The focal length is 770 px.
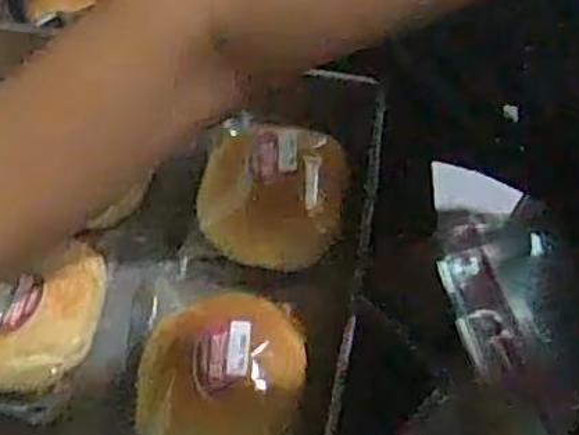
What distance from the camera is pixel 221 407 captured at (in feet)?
1.424

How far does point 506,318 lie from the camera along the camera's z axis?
579 millimetres

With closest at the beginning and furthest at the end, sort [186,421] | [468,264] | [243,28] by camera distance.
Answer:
[243,28] < [186,421] < [468,264]

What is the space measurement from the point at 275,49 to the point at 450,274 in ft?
1.082

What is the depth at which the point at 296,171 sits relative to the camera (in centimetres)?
46.4

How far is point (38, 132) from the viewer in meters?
0.325

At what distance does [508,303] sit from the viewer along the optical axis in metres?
0.583

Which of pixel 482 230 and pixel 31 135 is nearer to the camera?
pixel 31 135

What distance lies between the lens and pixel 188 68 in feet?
1.033

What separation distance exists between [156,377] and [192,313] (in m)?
0.040

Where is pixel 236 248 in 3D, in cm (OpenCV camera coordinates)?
(-3.2, 1.8, 46.6)

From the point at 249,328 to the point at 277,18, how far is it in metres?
0.191

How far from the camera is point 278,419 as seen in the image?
43.7 cm

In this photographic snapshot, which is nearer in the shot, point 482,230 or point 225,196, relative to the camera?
point 225,196

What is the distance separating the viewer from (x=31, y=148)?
0.328 meters

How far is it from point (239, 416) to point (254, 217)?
115 millimetres

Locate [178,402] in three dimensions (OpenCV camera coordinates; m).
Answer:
(-0.062, 0.102, 0.431)

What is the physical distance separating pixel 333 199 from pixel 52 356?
18.5cm

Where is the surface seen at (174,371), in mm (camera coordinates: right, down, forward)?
(-64, 86, 434)

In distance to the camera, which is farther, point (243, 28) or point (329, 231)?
point (329, 231)

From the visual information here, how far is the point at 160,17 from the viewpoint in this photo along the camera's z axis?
30.4cm

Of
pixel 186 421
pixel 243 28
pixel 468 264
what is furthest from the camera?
pixel 468 264

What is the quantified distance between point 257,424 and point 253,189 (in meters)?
0.136
